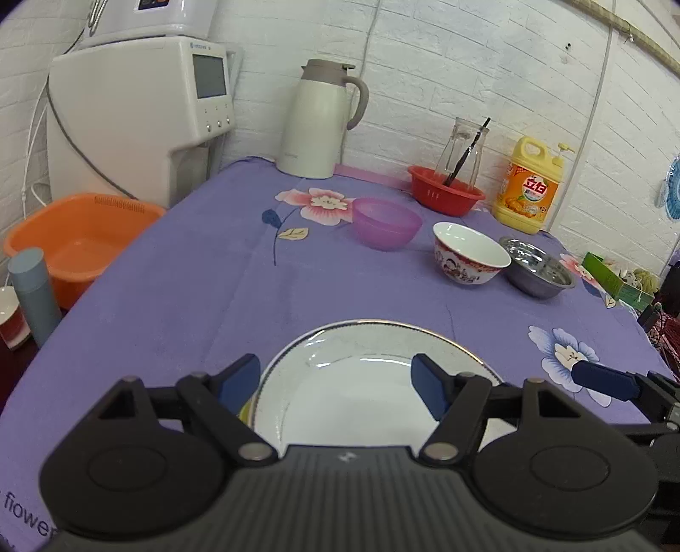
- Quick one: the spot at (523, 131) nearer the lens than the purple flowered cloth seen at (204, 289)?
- nope
